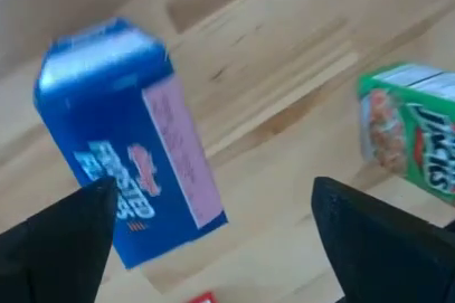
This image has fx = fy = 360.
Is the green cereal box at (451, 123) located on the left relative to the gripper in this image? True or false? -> False
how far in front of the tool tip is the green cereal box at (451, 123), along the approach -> I'd say 10.7 cm.
